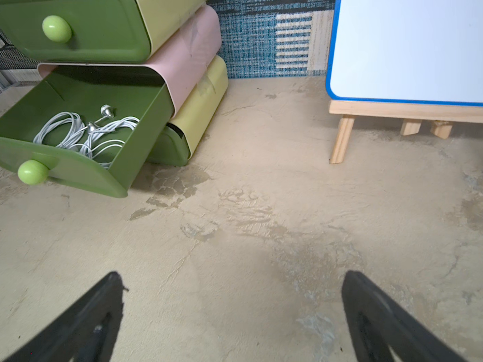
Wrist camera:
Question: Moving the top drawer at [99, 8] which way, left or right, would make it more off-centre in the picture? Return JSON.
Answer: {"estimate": "left"}

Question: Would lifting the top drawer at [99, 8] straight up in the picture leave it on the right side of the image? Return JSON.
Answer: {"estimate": "no"}

